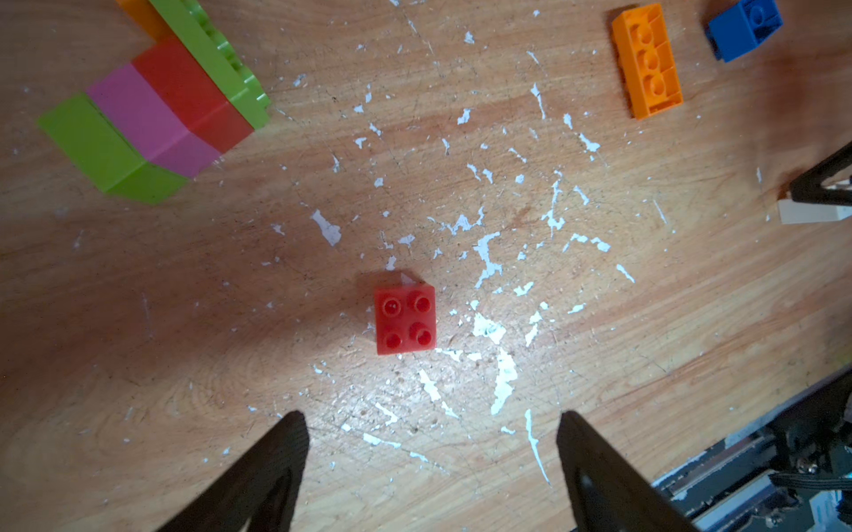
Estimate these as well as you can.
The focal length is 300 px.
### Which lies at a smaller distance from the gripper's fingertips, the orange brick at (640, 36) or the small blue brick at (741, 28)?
The orange brick.

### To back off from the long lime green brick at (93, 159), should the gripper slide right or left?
Right.

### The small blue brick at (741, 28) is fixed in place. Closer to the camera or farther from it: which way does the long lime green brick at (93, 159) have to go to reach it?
Farther.

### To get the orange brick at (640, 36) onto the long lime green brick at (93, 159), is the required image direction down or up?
Down.

